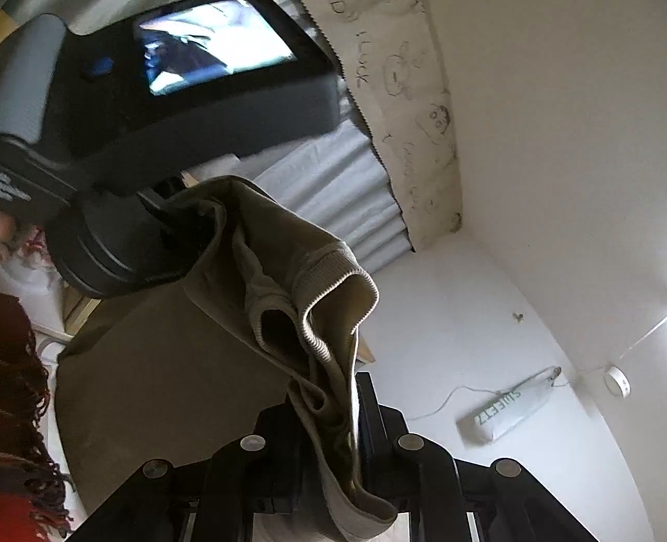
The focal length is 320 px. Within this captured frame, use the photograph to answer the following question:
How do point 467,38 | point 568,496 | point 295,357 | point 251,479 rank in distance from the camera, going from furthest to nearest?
point 568,496 > point 467,38 > point 295,357 > point 251,479

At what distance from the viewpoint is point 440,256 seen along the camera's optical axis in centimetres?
129.0

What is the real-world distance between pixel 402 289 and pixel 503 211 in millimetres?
538

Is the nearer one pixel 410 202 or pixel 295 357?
pixel 295 357

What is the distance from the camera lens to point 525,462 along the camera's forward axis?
814 mm

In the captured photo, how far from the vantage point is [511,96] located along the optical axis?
0.547 m

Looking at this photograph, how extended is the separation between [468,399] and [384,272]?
2.067 ft

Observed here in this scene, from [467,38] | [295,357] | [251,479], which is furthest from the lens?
[467,38]

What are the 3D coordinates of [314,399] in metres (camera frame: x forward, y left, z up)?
(0.083, 0.005, -0.035)

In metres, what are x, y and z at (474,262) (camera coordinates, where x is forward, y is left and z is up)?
(1.218, -0.572, 0.044)

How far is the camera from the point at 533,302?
1.014 meters

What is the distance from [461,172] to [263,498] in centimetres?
114.3

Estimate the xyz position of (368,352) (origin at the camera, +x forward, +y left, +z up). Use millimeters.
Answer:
(1197, -135, -312)

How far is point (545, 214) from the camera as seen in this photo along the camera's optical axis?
0.697 metres

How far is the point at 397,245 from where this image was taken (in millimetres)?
1272

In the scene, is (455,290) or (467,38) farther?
(455,290)

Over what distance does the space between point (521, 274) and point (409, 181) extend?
0.522m

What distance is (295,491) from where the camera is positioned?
0.060 meters

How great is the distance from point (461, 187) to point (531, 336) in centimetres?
61.2

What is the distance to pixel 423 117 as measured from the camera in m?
0.812

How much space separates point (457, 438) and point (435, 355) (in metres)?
0.326

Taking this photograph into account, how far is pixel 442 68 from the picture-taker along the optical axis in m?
0.695
